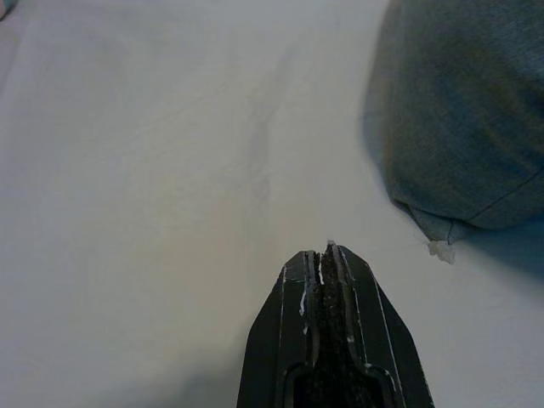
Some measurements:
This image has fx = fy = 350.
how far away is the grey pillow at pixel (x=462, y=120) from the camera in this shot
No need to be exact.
Around 19 centimetres.
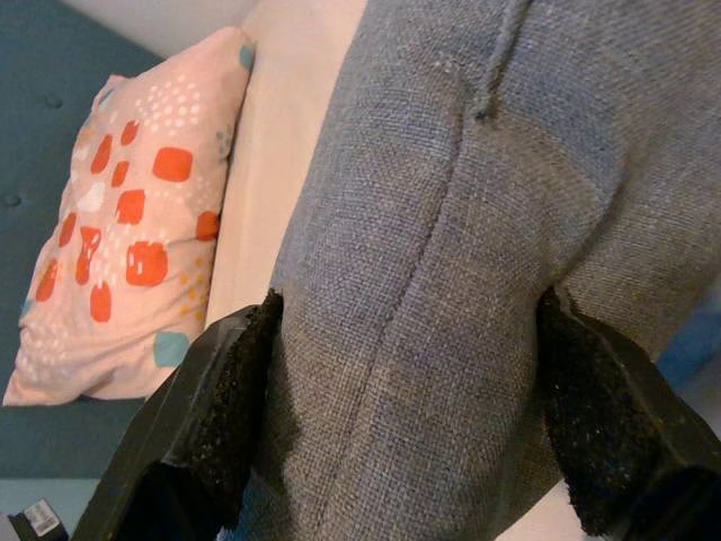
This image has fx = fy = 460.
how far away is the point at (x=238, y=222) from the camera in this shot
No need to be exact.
Around 67 centimetres.
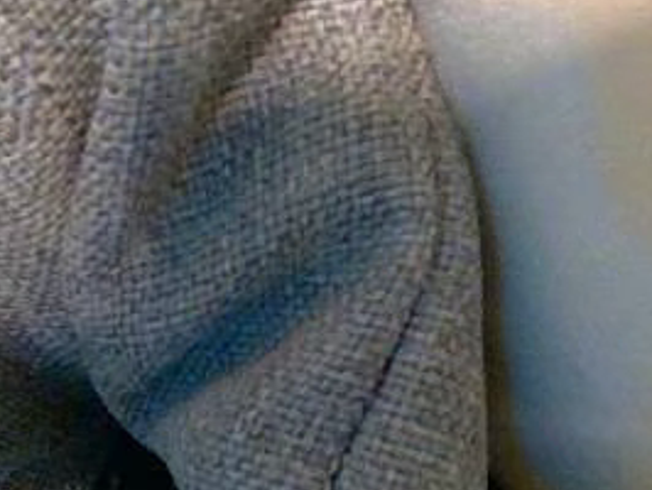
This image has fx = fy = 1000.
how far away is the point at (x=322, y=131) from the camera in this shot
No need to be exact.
Around 6 centimetres.
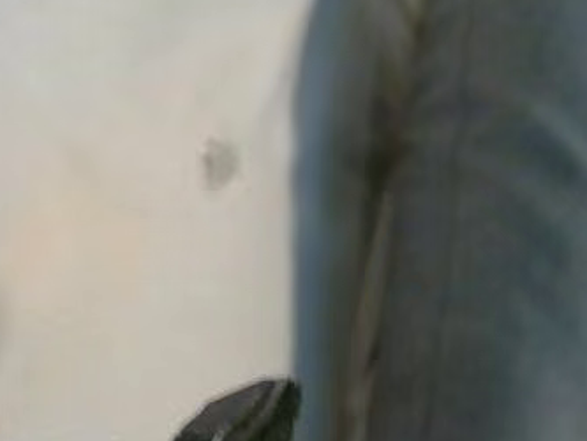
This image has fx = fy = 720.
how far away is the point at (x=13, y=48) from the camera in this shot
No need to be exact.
Around 14 centimetres.
